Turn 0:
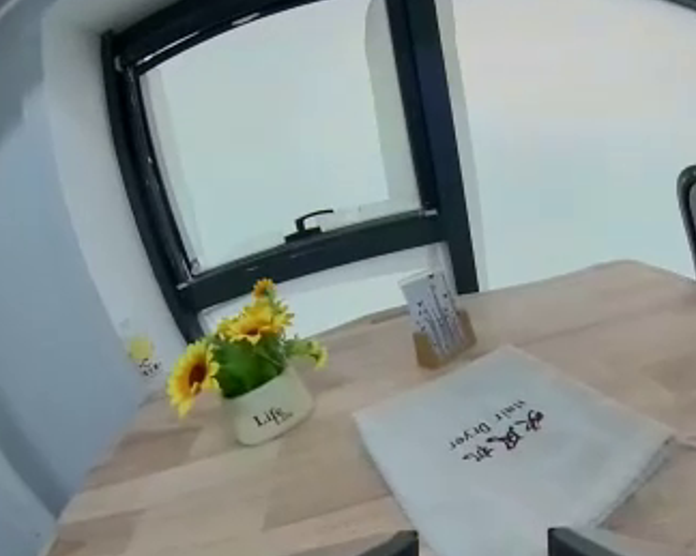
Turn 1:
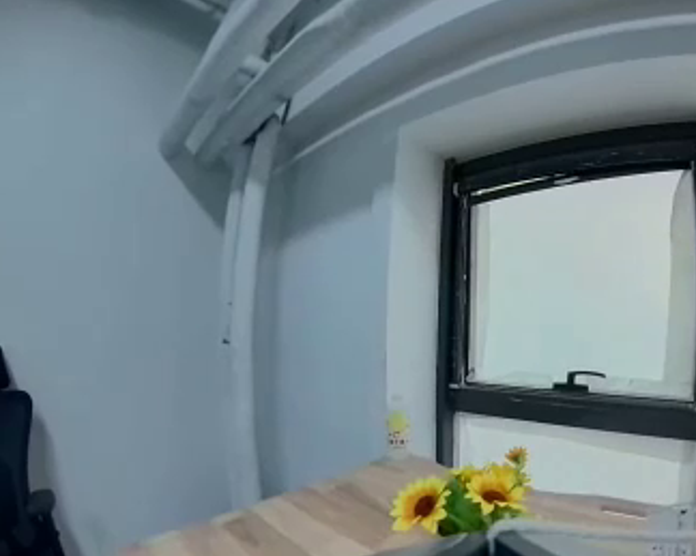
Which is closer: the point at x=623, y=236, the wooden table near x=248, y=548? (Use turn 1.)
The wooden table near x=248, y=548.
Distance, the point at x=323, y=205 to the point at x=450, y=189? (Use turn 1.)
508 millimeters.
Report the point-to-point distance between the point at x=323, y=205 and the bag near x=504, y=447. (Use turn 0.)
942 millimeters.
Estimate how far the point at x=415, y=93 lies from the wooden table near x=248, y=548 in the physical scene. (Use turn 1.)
1321 millimeters.
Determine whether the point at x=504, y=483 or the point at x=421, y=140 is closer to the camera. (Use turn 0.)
The point at x=504, y=483.
